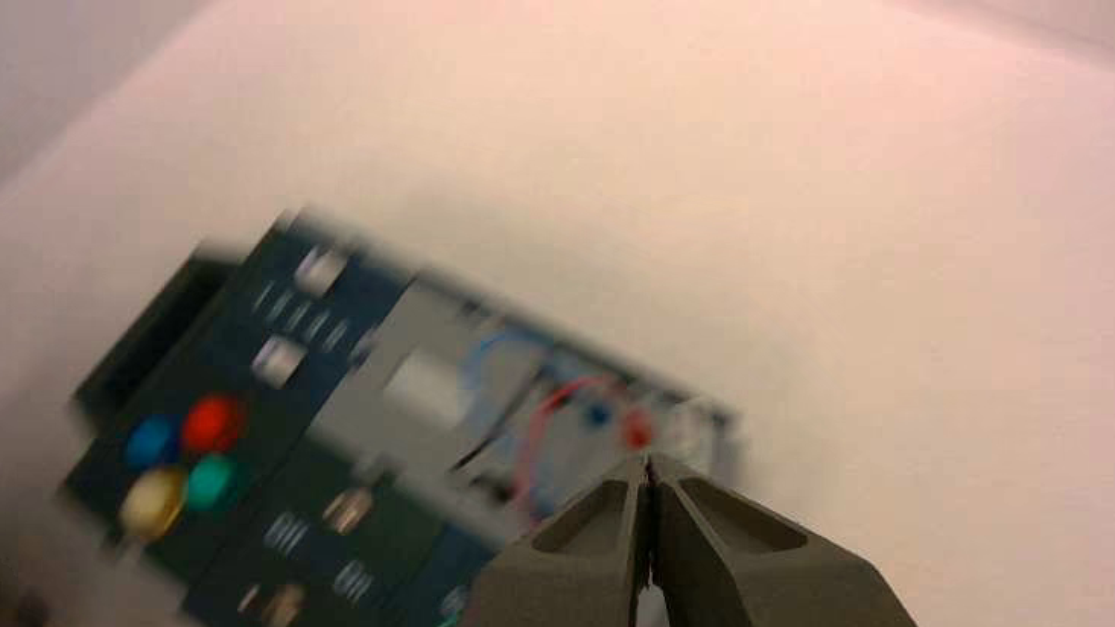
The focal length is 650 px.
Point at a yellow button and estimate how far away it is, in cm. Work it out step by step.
Position in the image: (152, 504)
Edges: (134, 541), (172, 466)
Apparent span = √((172 − 134)² + (541 − 466)²) = 84 px
Real span ≈ 4.1 cm
Distance = focal length × real span ÷ apparent span = 650 × 4.1 ÷ 84 = 31.7 cm
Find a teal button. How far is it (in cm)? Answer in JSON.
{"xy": [212, 481], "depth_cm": 33.0}
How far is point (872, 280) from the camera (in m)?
0.426
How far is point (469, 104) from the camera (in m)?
0.540
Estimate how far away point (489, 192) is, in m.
0.499
